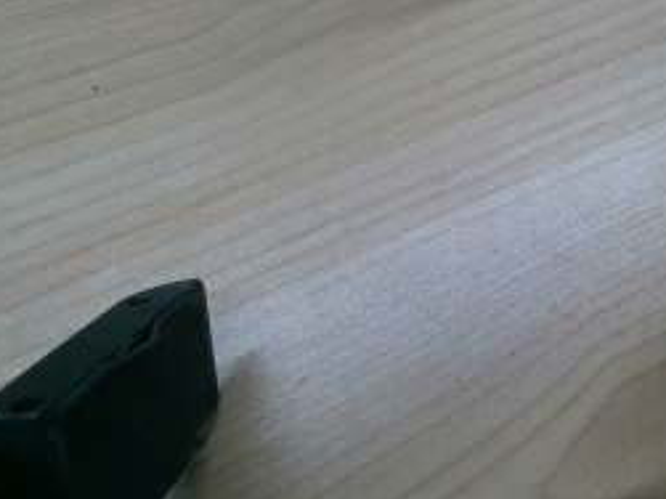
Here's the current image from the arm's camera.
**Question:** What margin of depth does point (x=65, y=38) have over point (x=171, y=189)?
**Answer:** roughly 2.5 centimeters

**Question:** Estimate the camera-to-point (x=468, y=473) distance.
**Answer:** roughly 9.2 centimeters

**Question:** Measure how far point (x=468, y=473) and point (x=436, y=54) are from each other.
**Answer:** roughly 9.6 centimeters

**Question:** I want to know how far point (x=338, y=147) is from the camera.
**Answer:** roughly 12.7 centimeters

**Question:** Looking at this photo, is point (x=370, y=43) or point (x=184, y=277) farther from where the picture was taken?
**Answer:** point (x=370, y=43)

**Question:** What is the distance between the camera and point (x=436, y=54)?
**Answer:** roughly 13.7 centimeters

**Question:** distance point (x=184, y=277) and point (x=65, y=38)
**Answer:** roughly 7.6 centimeters

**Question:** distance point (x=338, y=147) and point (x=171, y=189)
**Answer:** roughly 3.6 centimeters

